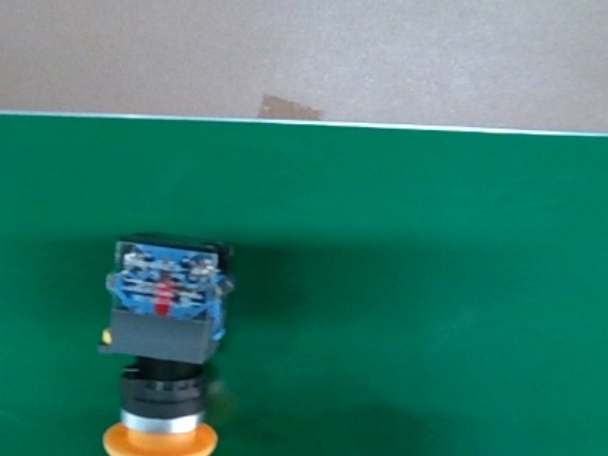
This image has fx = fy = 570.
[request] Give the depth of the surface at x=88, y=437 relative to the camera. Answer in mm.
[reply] 221 mm or so.
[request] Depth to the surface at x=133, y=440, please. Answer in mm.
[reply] 189 mm.
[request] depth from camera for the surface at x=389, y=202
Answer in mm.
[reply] That's 202 mm.
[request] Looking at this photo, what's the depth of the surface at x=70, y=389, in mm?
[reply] The camera is 219 mm from the surface at x=70, y=389.
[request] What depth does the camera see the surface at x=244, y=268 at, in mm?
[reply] Around 209 mm.
